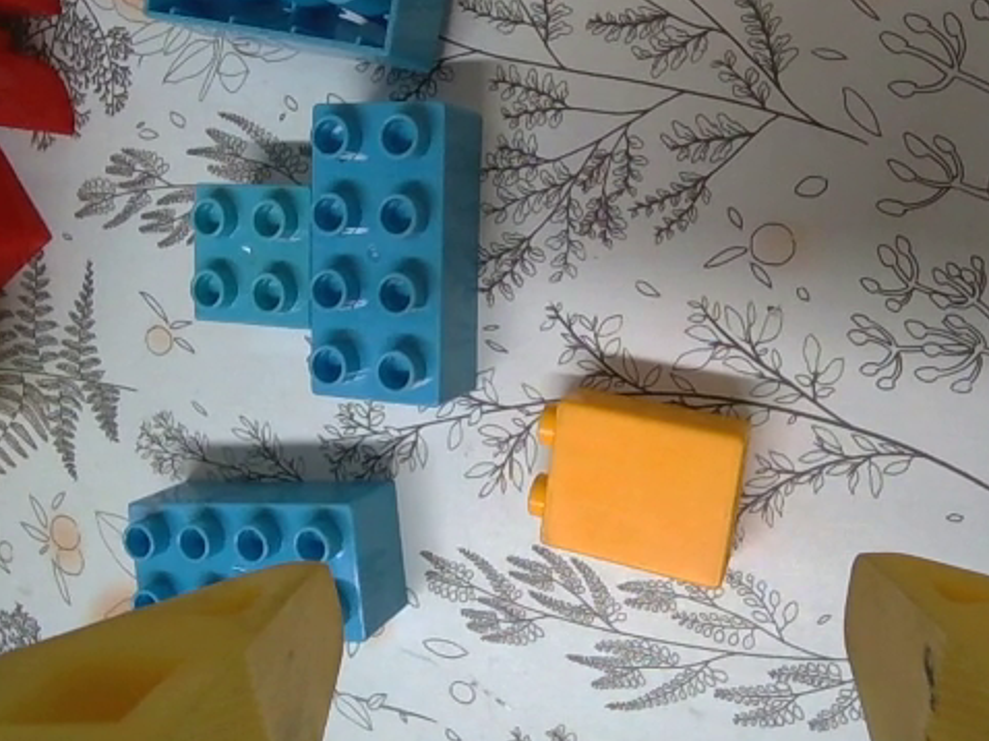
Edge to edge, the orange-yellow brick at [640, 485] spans 3.9 centimetres.
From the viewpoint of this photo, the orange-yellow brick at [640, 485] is 16.1 centimetres away.
